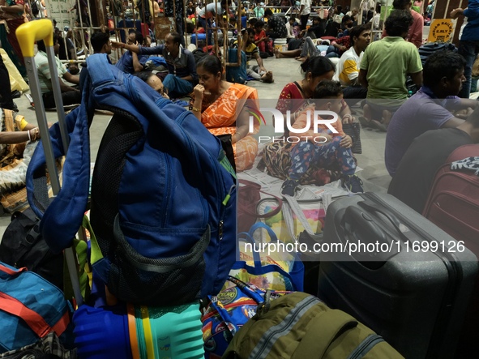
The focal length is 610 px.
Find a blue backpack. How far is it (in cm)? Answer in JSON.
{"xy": [141, 193], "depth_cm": 111.5}
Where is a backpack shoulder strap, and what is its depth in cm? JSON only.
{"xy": [74, 177], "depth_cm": 111.9}
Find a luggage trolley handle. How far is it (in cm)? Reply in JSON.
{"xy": [27, 53], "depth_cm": 106.9}
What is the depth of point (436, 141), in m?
1.63
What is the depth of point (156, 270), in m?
1.12
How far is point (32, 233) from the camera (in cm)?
139.9
